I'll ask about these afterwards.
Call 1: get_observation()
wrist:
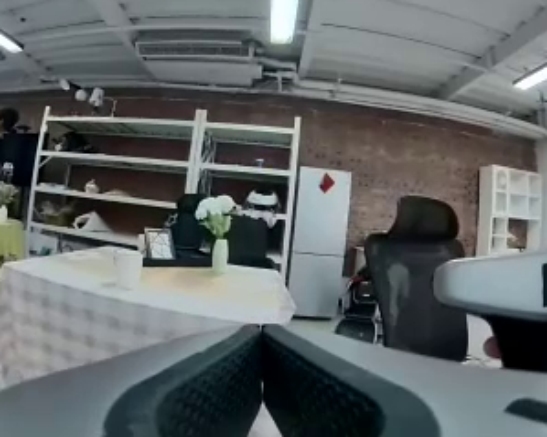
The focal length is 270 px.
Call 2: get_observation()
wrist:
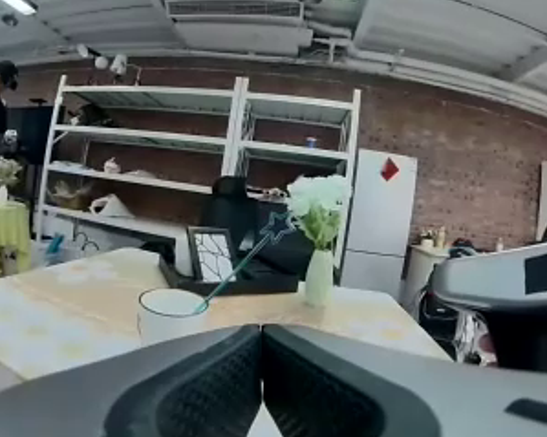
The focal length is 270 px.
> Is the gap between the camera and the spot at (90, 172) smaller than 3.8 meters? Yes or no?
yes
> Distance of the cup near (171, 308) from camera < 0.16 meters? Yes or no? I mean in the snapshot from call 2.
no
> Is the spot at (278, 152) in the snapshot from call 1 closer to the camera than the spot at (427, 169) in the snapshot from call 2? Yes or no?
no
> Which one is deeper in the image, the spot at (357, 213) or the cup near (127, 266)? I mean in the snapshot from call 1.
the spot at (357, 213)
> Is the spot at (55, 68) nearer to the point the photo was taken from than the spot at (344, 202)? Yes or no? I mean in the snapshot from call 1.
no
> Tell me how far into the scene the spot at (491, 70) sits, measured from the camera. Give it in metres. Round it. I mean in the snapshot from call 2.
2.6 meters
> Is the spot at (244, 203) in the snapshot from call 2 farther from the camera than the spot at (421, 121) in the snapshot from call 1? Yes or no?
no
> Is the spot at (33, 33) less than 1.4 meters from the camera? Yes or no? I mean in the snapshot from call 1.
no
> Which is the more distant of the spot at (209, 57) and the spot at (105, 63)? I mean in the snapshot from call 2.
the spot at (209, 57)
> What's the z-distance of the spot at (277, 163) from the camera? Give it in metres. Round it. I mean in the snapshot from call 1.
3.2 meters
